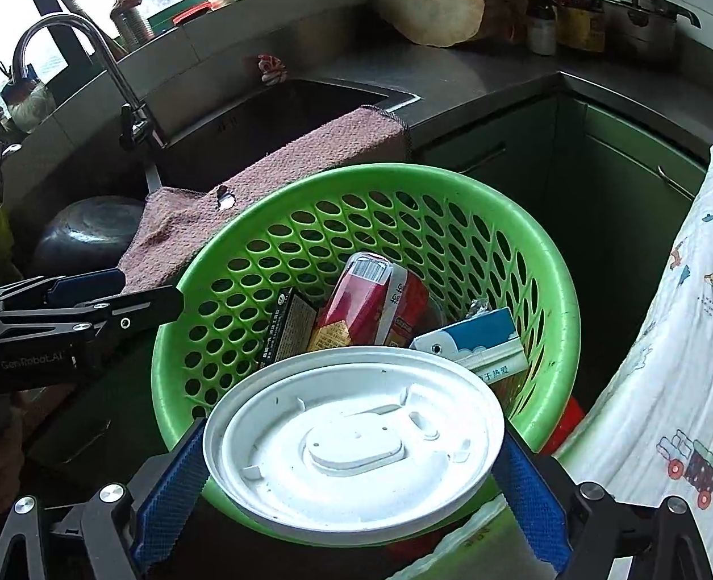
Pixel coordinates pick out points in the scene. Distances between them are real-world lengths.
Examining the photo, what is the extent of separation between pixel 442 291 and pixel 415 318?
6.6 centimetres

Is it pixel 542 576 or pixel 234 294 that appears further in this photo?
pixel 234 294

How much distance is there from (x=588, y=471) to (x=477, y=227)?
182 mm

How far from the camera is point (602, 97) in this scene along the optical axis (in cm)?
41.0

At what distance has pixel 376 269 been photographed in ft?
0.881

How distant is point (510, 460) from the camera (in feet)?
0.292

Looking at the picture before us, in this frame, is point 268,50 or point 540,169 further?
point 268,50

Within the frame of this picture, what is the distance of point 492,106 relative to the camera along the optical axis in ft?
1.374

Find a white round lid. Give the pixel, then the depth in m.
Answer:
(355, 438), 0.102 m

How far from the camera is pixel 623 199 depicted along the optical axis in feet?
1.607

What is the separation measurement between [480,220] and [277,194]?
0.165 metres

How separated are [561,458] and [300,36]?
88.2cm

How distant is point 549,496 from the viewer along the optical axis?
0.065 m

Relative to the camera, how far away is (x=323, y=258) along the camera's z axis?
334 mm

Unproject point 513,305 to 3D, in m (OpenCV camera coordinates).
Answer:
(0.114, 0.009, 0.236)

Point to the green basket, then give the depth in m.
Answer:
(549, 302), 0.175 m

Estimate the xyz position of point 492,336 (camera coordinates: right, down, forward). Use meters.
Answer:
(0.081, 0.026, 0.196)

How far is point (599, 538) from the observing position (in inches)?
1.79

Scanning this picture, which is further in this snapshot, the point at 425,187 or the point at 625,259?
the point at 625,259
